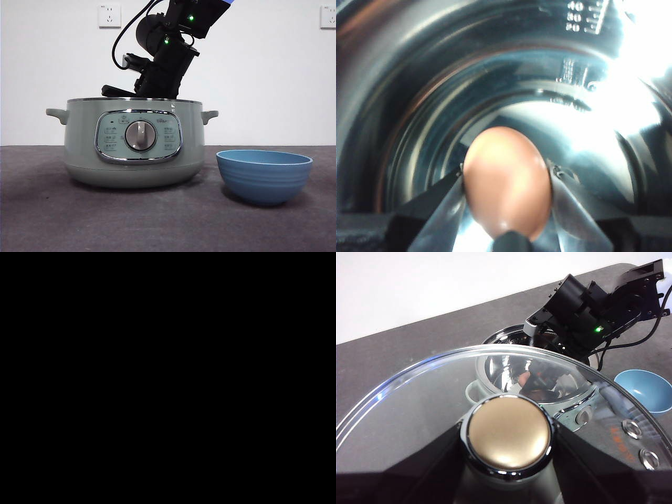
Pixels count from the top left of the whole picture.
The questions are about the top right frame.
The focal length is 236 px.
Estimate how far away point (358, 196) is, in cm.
13.0
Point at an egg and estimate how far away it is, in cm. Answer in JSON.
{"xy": [506, 179], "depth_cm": 11.9}
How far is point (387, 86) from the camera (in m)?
0.13
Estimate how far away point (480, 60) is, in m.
0.15
